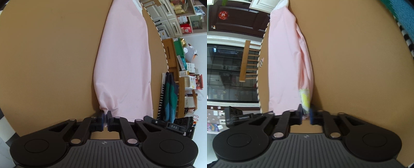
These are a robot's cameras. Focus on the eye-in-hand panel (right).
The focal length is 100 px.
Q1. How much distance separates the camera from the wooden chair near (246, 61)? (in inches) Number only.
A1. 32.9

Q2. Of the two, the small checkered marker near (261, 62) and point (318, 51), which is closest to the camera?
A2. point (318, 51)

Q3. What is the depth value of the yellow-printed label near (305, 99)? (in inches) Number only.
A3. 5.5

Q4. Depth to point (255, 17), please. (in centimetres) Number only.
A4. 135.9

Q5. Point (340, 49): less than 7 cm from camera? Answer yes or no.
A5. No

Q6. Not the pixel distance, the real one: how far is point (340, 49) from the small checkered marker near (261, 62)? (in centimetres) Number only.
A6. 48.8

